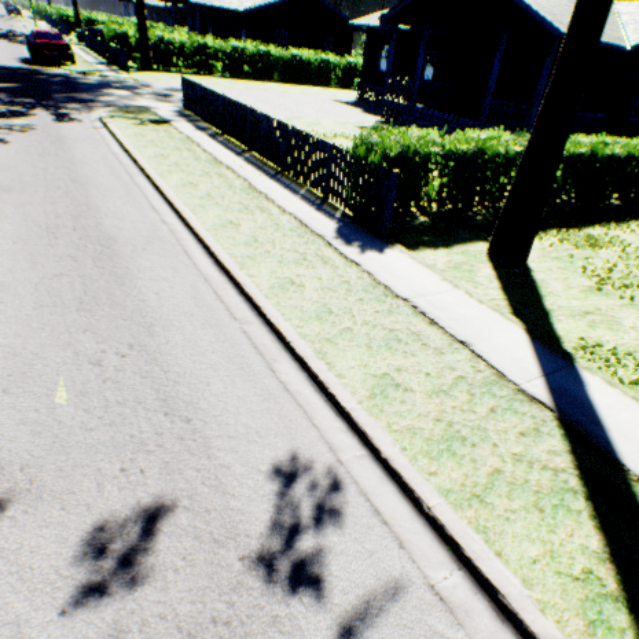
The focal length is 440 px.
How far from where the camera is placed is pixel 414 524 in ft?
11.4

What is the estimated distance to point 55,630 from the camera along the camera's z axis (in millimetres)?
2673

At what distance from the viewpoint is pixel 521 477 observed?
3.81 m

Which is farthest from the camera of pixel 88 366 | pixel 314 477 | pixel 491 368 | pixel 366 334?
pixel 366 334

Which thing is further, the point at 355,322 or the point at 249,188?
the point at 249,188

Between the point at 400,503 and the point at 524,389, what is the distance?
2327mm

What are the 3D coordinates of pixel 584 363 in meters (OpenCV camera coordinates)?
(3.55, 0.59, 5.57)

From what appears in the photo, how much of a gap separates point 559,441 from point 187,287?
527 centimetres

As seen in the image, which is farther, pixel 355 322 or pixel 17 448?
pixel 355 322

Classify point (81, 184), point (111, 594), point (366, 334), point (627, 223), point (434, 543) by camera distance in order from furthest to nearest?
point (627, 223) > point (81, 184) > point (366, 334) > point (434, 543) > point (111, 594)

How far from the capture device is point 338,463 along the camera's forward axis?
397 cm

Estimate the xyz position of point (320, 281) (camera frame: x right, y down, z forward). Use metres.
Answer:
(0.05, -0.57, 6.99)

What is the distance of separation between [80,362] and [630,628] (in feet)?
18.0

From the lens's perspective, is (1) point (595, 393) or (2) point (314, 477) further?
(1) point (595, 393)

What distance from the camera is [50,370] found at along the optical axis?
15.8 feet

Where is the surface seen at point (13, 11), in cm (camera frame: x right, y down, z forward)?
(-5330, -5347, 8711)

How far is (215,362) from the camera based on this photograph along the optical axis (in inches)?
203

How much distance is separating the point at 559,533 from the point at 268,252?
601cm

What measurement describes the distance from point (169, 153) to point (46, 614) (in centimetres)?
1243

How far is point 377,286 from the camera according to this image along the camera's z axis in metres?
7.01

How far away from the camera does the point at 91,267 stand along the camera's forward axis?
6923mm

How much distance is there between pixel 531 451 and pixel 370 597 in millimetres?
2203

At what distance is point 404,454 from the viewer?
397cm
